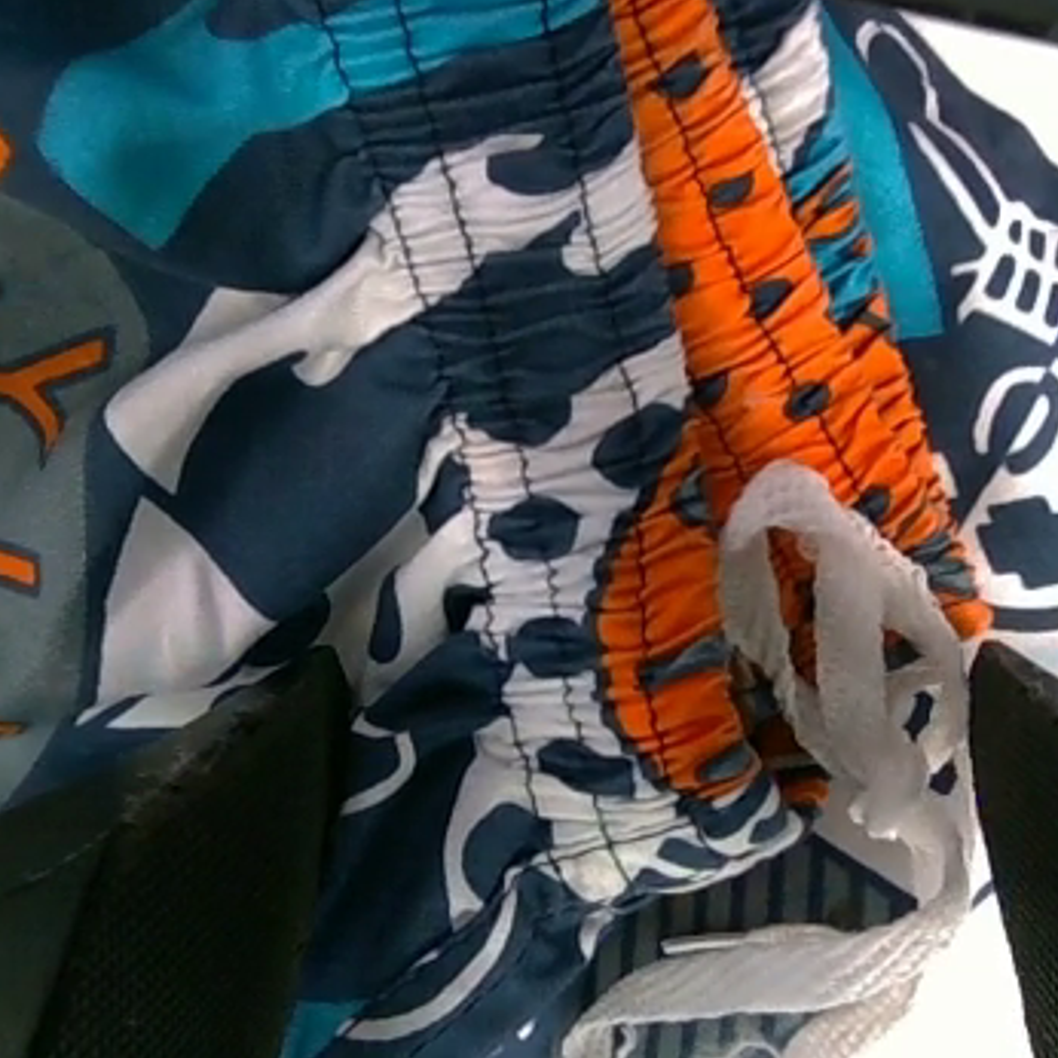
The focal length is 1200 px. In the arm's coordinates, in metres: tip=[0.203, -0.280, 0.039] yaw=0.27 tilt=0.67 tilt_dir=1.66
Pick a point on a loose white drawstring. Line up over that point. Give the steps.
Loose white drawstring: pixel (839, 713)
Where the gripper would land: (653, 677)
Error right in the picture ≈ 0.020 m
Error up in the picture ≈ -0.001 m
Picture right, in the arm's axes = (cos(yaw), sin(yaw)) = (cos(0.27), sin(0.27)) = (0.964, 0.267)
Picture up, in the arm's axes = (-sin(yaw), cos(yaw)) = (-0.267, 0.964)
Move = error right * picture right + error up * picture up = 0.020 * (0.964, 0.267) + (-0.001) * (-0.267, 0.964) = (0.020, 0.004) m
Goal = tip + move = (0.203, -0.280) + (0.020, 0.004) = (0.223, -0.276) m
Length of the move = sqrt(0.020^2 + 0.004^2) = 0.02040 m
Already lined up (within 0.02 m)? 0.02040 >= 0.02, so no
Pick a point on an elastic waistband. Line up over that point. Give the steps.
Elastic waistband: pixel (704, 313)
Where the gripper would land: (653, 677)
Error right in the picture ≈ 0.005 m
Error up in the picture ≈ 0.044 m
Picture right, in the arm's axes = (cos(yaw), sin(yaw)) = (cos(0.27), sin(0.27)) = (0.964, 0.267)
Picture up, in the arm's axes = (-sin(yaw), cos(yaw)) = (-0.267, 0.964)
Move = error right * picture right + error up * picture up = 0.005 * (0.964, 0.267) + 0.044 * (-0.267, 0.964) = (-0.007, 0.044) m
Goal = tip + move = (0.203, -0.280) + (-0.007, 0.044) = (0.196, -0.236) m
Length of the move = sqrt((-0.007)^2 + 0.044^2) = 0.045 m
Already lined up (within 0.02 m)? 0.045 >= 0.02, so no
